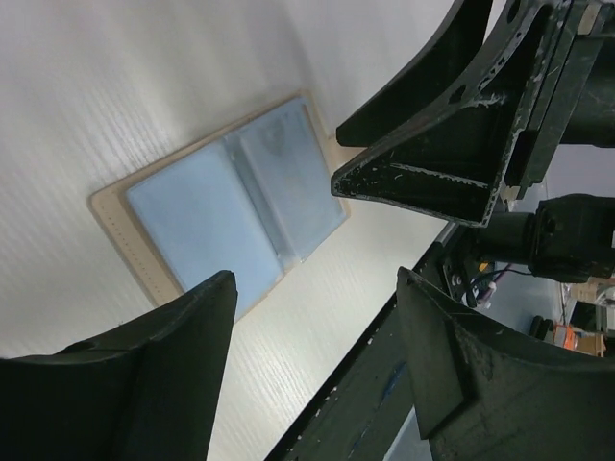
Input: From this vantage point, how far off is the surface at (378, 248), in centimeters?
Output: About 33.7 centimeters from the camera.
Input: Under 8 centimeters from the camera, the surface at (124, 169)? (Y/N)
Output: N
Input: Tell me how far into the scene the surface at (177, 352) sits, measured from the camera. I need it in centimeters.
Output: It's roughly 8.8 centimeters from the lens.
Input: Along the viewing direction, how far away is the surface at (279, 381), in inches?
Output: That's 10.4 inches.
